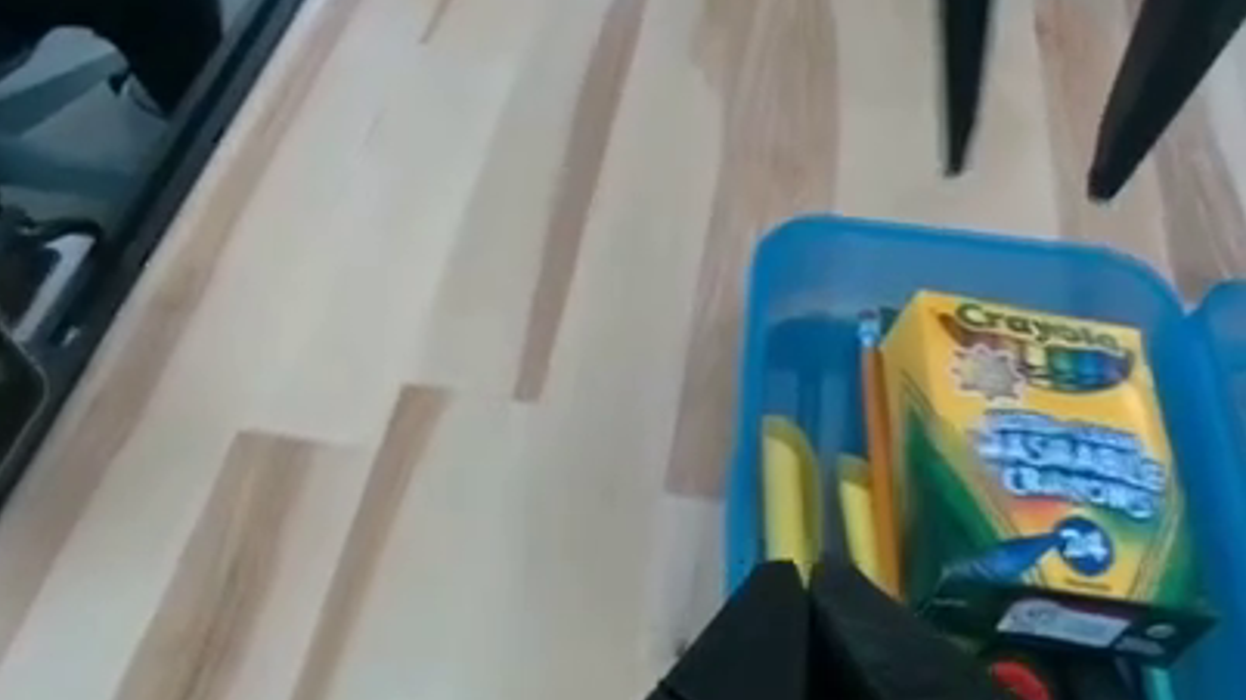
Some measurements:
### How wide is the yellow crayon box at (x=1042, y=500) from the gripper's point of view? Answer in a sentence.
Measured across, the yellow crayon box at (x=1042, y=500) comes to 73 mm.

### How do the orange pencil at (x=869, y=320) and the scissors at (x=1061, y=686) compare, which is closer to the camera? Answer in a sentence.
Checking the orange pencil at (x=869, y=320) against the scissors at (x=1061, y=686), the one with less depth is the scissors.

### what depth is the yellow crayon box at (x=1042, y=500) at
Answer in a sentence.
The distance from the camera to the yellow crayon box at (x=1042, y=500) comes out to 250 mm.

